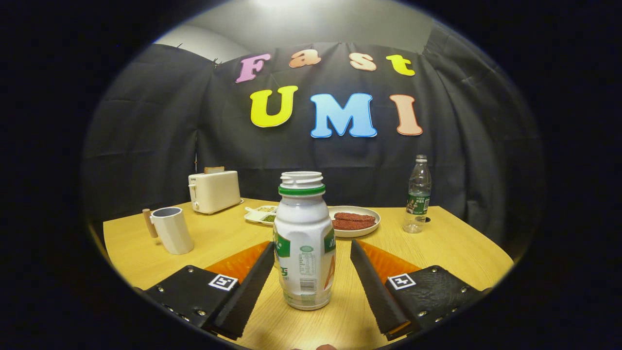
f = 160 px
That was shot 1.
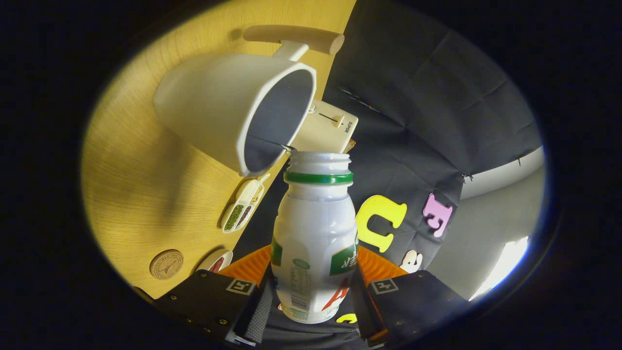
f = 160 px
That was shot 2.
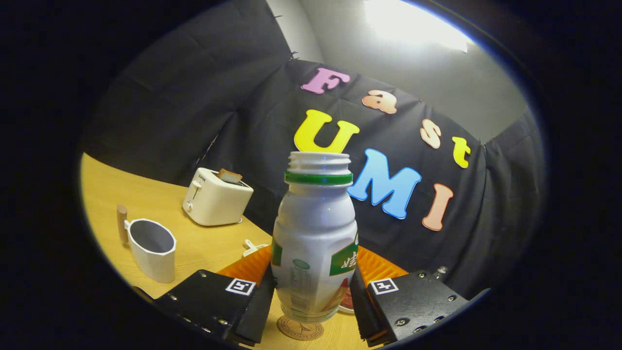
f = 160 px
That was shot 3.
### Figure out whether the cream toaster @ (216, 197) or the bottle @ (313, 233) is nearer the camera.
the bottle

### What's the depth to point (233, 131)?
about 0.887 metres

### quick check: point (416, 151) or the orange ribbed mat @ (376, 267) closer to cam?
the orange ribbed mat @ (376, 267)

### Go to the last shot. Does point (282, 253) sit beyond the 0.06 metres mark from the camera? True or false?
true

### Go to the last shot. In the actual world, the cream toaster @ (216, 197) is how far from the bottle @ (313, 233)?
about 0.398 metres

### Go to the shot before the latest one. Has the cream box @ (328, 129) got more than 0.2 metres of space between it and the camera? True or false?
true

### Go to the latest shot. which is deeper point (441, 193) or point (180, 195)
point (441, 193)

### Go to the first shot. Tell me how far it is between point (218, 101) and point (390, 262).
about 1.343 metres

